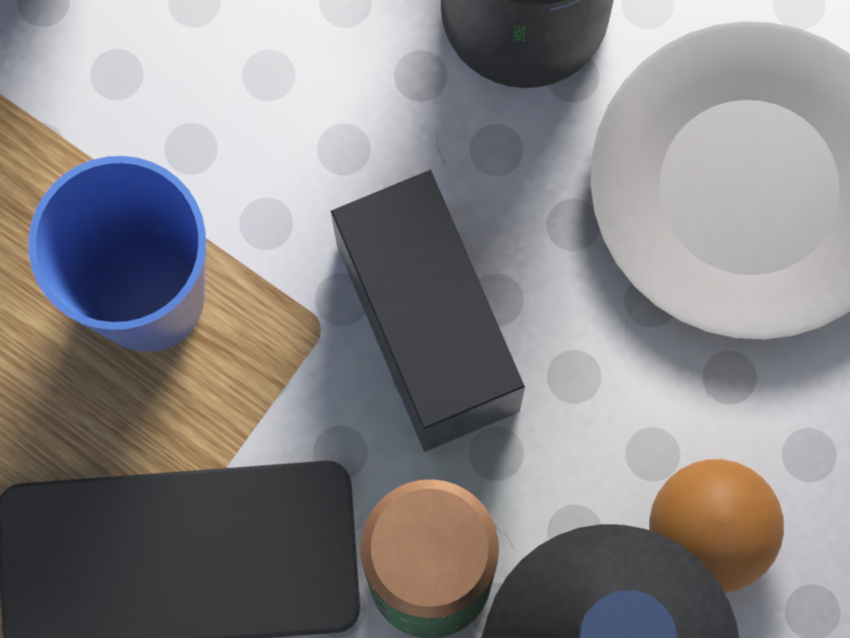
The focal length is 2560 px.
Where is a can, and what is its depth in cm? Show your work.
Position in the image: (429, 557)
Edges: (361, 558), (497, 558)
Size in pixels = 497 − 361 = 136 px
True size ≈ 5.2 cm
Distance = focal length × true size ÷ size in pixels = 2560 × 5.2 ÷ 136 = 97.9 cm
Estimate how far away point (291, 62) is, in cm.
115.0
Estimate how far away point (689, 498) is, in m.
1.061
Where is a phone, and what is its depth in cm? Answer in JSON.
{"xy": [181, 554], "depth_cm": 110.1}
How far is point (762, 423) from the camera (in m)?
1.119
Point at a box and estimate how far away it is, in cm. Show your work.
Position in the image: (427, 310)
Edges: (377, 191), (478, 429)
Size in pixels = √((478 − 377)² + (429 − 191)²) = 259 px
True size ≈ 11.4 cm
Distance = focal length × true size ÷ size in pixels = 2560 × 11.4 ÷ 259 = 112.7 cm
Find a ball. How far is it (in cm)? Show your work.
Position in the image: (721, 519)
Edges: (672, 475), (774, 560)
Size in pixels = √((774 − 672)² + (560 − 475)²) = 133 px
True size ≈ 5.5 cm
Distance = focal length × true size ÷ size in pixels = 2560 × 5.5 ÷ 133 = 105.9 cm
